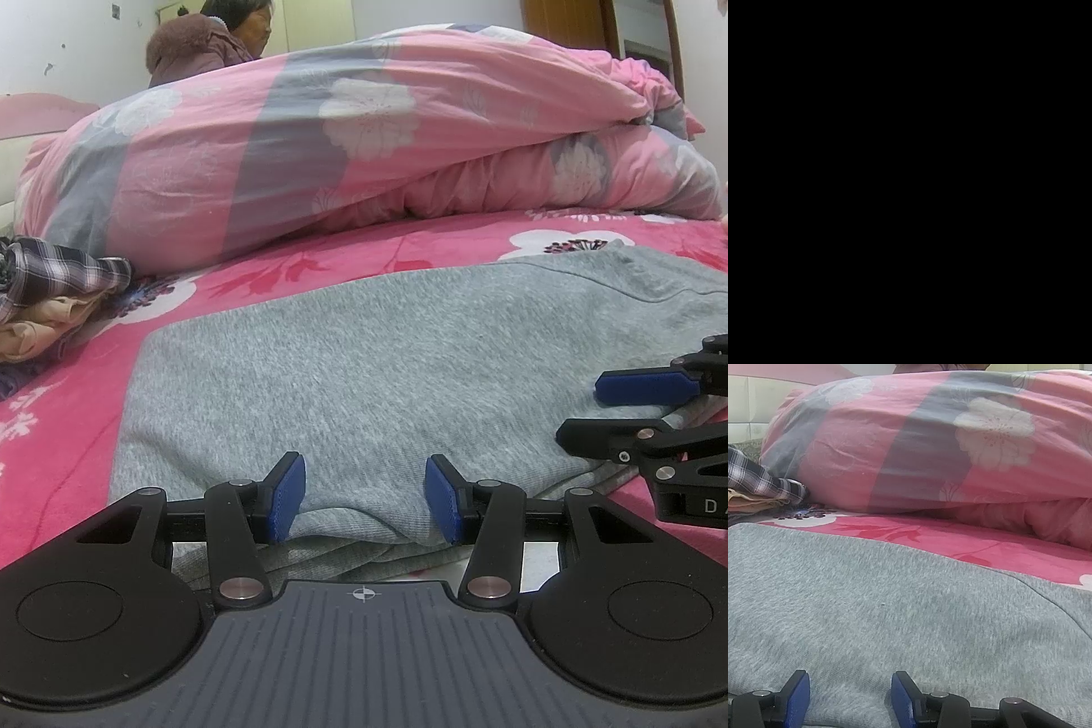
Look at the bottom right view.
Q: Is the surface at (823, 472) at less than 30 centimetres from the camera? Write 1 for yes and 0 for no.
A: 0
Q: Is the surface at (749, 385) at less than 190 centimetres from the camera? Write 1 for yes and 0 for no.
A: 1
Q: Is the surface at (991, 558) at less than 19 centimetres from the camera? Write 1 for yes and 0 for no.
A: 0
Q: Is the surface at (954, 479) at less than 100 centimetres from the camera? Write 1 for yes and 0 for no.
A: 1
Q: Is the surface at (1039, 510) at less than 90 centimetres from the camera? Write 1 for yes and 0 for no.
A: 1
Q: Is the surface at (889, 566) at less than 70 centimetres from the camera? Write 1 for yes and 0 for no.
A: 1
